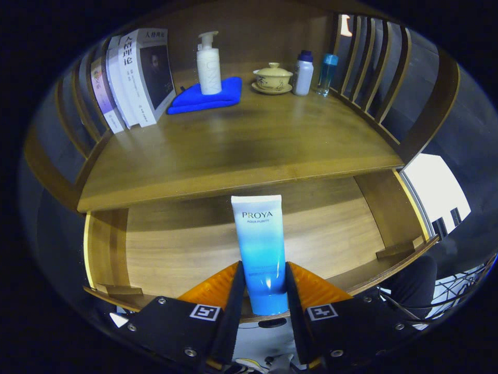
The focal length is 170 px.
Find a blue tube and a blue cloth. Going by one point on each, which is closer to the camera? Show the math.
Blue tube: pixel (260, 249), depth ≈ 11.9 cm
Blue cloth: pixel (205, 98), depth ≈ 25.4 cm
Comparison: 11.9 < 25.4
Closer to the camera: blue tube
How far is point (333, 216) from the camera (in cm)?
28.5
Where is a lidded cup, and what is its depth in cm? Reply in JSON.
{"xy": [272, 77], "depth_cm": 25.6}
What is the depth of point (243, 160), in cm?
19.4
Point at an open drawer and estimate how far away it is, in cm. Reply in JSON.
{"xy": [176, 249], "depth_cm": 23.8}
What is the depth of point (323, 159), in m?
0.202
